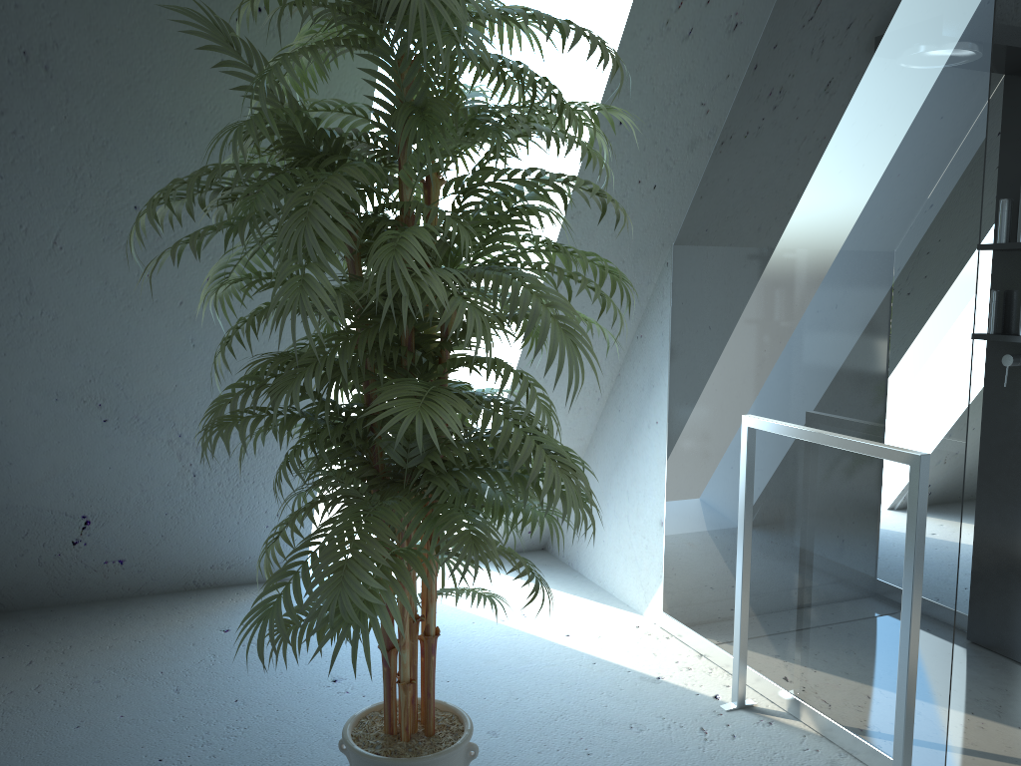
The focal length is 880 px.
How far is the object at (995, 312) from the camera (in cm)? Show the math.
Opposite edges: (997, 289), (994, 334)
Actual size ≈ 14.6 cm
Size in pixels = √((997 − 994)² + (334 − 289)²) = 45 px
Distance from the camera = focal length × actual size ÷ size in pixels = 880 × 14.6 ÷ 45 = 285.5 cm
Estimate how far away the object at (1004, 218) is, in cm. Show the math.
Opposite edges: (1005, 198), (1001, 243)
Actual size ≈ 14.8 cm
Size in pixels = √((1005 − 1001)² + (243 − 198)²) = 45 px
Distance from the camera = focal length × actual size ÷ size in pixels = 880 × 14.8 ÷ 45 = 289.4 cm
